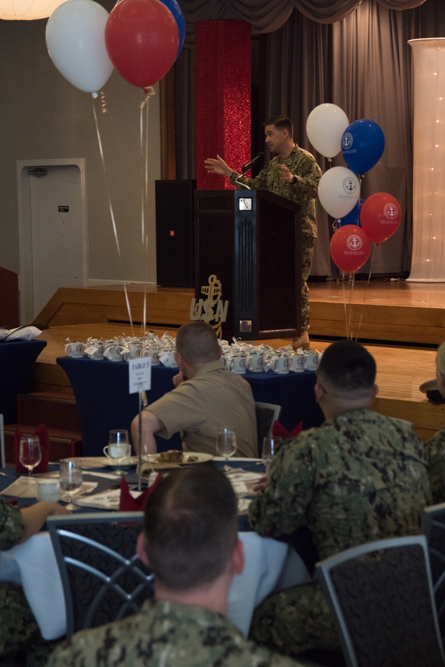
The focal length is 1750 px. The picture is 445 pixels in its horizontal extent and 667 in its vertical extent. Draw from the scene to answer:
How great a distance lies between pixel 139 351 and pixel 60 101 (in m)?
10.7

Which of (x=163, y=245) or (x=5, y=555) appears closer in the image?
(x=5, y=555)

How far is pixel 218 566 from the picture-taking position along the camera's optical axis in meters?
2.52

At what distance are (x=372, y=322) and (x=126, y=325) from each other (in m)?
3.29

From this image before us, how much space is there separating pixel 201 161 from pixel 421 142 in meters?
2.18

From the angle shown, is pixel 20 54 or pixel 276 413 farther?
pixel 20 54

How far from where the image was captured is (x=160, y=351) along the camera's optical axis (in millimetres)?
9645

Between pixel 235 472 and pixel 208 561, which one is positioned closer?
pixel 208 561

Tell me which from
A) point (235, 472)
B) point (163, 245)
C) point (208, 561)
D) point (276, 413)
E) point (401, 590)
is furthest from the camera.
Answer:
point (163, 245)

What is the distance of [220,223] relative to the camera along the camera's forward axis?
1089cm

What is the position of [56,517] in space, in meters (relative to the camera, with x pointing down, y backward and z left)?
(0.42, -4.04, 0.38)

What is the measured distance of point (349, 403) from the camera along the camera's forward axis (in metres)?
4.57

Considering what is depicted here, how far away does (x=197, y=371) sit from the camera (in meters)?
6.60

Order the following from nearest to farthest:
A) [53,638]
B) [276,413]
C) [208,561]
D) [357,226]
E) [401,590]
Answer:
1. [208,561]
2. [401,590]
3. [53,638]
4. [276,413]
5. [357,226]

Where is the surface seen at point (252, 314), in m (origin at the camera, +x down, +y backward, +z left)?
(-0.12, -10.78, -0.18)

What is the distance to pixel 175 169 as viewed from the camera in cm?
1847

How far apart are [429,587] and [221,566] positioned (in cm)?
130

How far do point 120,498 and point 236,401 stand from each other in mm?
1719

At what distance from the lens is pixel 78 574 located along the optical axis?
4.11 m

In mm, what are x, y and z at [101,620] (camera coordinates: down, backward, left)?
(682, -4166, 289)

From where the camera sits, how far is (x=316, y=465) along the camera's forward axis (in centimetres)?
434

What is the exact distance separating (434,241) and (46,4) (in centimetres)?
921

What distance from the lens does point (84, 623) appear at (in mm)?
4170
